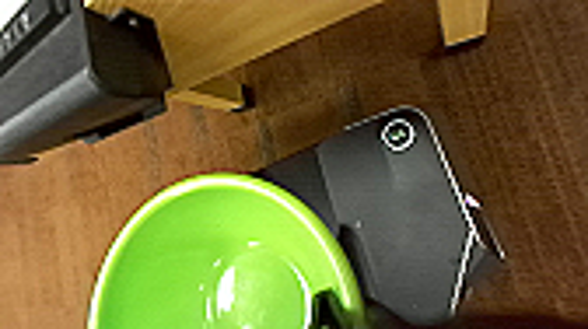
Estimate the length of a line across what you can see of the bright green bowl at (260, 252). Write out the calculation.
Physical span ~ 11.4 cm
Endpoints: (110, 252), (341, 252)
Span in the image = 341 - 110 = 231 px
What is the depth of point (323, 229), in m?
0.155
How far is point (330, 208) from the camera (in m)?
0.671
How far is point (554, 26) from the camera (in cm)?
67.2
